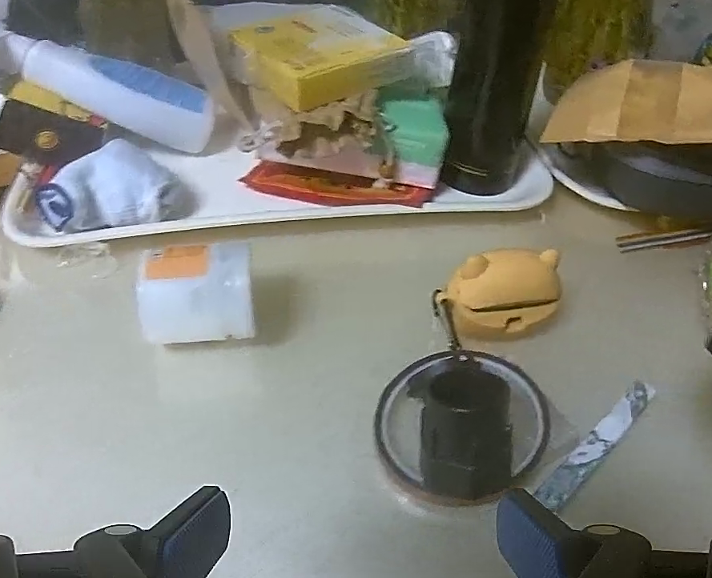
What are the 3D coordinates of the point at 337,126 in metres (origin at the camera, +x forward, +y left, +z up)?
(0.381, 0.012, 0.107)

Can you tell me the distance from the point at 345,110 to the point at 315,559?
0.276 meters

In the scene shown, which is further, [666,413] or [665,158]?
[665,158]

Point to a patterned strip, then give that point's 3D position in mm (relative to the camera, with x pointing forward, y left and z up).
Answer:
(597, 443), at (288, -127, -79)

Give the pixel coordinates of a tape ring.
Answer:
(533,391)

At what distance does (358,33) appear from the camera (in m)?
0.420

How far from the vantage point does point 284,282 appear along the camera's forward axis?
0.378 metres

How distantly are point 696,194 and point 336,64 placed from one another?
0.925ft

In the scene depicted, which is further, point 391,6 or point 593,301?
point 391,6

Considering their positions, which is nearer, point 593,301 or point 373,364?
point 373,364

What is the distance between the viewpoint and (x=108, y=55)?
1.537 feet

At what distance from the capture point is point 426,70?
440 millimetres

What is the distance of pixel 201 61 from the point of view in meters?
0.438

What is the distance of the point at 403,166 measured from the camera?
0.428m

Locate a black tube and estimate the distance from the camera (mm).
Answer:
[464, 434], 242 mm

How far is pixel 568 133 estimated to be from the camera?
418 millimetres

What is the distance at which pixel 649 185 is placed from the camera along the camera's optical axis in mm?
407

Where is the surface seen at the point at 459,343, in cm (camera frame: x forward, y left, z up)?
(32.9, -5.8, -3.0)

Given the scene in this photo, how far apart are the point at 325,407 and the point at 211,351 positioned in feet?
0.249

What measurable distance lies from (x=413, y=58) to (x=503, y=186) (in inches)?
4.81
